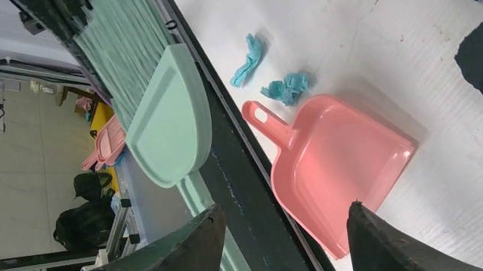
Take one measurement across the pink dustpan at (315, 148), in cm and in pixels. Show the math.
Physical size ≈ 13.3 cm
Endpoints: (280, 201), (345, 105)
Size in pixels = √((345 - 280)² + (201 - 105)²) = 116 px
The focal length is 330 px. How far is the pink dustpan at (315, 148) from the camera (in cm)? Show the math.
Depth = focal length · physical size / size in pixels = 330 · 13.3 / 116 = 37.8 cm
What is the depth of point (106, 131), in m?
1.014
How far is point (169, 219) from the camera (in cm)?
71.4
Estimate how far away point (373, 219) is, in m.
0.121
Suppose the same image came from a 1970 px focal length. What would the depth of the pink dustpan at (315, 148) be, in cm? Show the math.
Depth = focal length · physical size / size in pixels = 1970 · 13.3 / 116 = 225.9 cm
